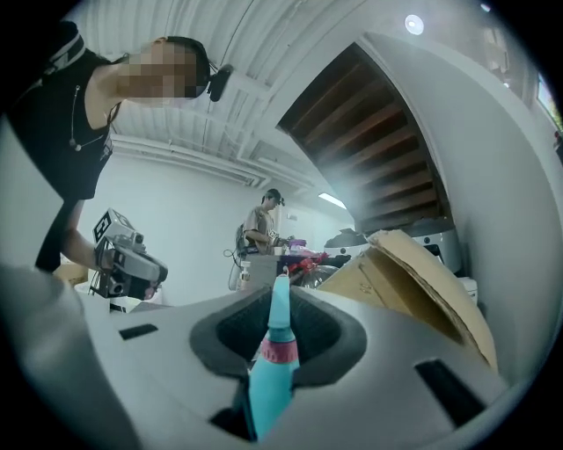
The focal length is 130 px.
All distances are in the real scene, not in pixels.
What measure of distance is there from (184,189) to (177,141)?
848mm

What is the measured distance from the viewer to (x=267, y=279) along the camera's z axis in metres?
0.679

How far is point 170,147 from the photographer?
1428 mm

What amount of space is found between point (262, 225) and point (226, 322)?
133.3 centimetres

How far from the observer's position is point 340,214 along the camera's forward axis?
3.744 meters

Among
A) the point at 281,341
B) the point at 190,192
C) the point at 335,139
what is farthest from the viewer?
the point at 190,192

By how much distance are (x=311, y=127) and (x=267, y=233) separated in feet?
4.533

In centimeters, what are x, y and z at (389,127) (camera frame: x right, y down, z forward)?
(109.7, -97.3, 95.7)

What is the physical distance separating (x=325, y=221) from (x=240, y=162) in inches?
97.77

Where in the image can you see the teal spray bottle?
(267, 379)

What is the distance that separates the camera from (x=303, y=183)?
2.504 metres

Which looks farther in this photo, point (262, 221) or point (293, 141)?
point (293, 141)

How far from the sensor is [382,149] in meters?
1.103

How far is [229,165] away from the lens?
78.78 inches

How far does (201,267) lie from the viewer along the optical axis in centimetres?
191.6

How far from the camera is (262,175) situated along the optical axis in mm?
2259

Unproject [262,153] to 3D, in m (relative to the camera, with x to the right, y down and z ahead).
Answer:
(-0.309, -1.127, 1.989)

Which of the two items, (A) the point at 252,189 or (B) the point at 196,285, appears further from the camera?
(A) the point at 252,189
